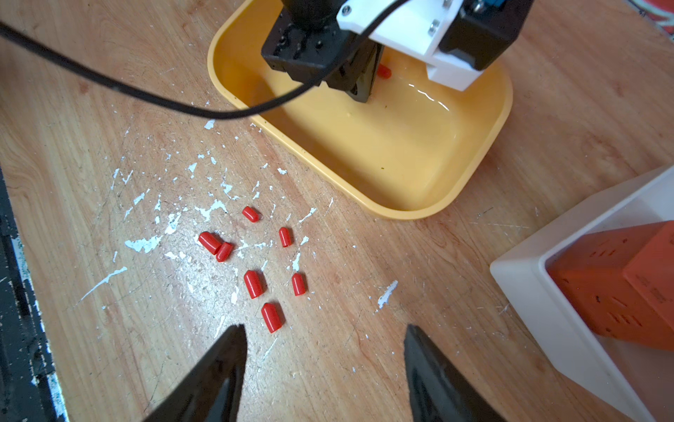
In this picture, the white square bin seen at (529, 292) is left of the gripper or right?
Answer:
Right
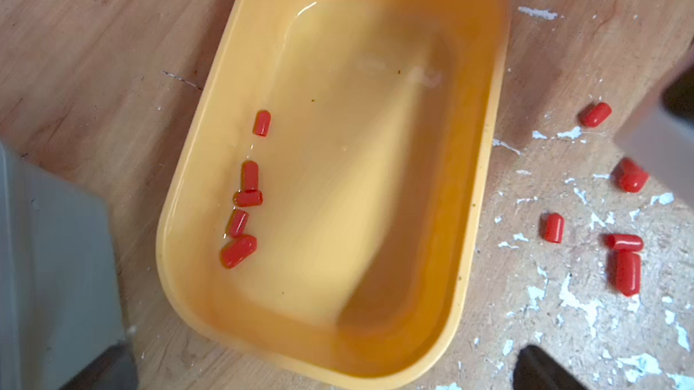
In this picture, the yellow storage box seen at (356, 146) is left of the gripper or right?
Answer:
Right
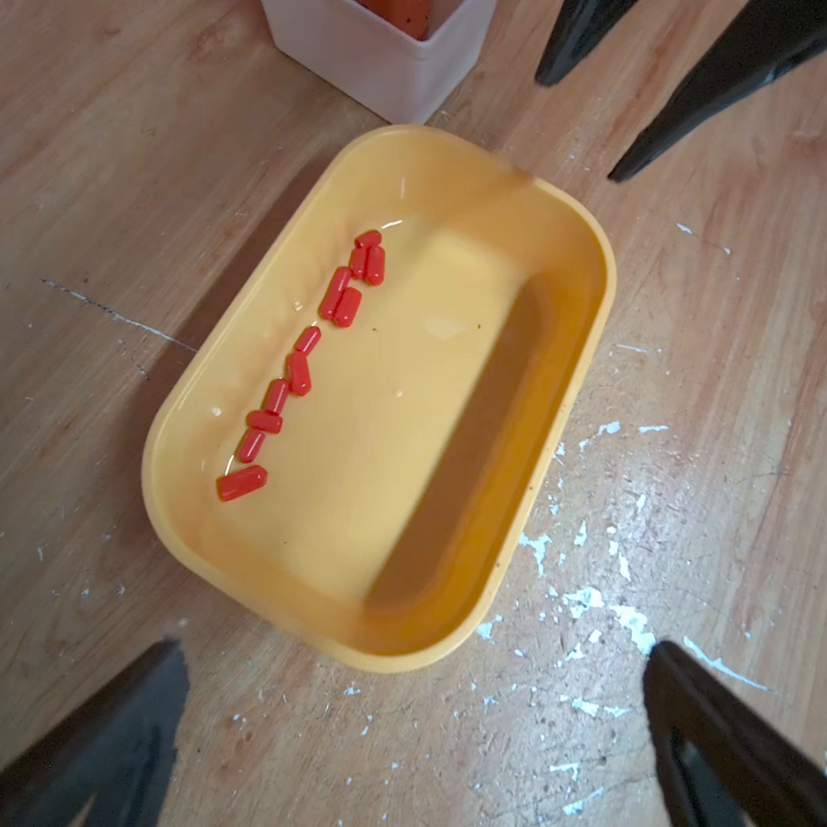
In this picture, the sleeves seen at (298, 373) is left of the gripper or right?
Answer:
Left
